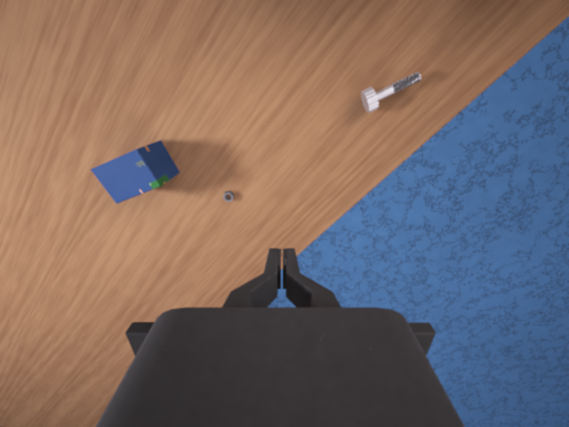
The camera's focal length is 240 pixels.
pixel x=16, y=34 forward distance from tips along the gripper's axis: 18.4 cm
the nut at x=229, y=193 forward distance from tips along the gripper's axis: 17.2 cm
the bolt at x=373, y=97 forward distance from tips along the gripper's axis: 14.9 cm
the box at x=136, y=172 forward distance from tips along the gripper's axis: 12.8 cm
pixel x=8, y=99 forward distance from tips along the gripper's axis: 18.5 cm
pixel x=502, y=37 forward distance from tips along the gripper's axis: 16.9 cm
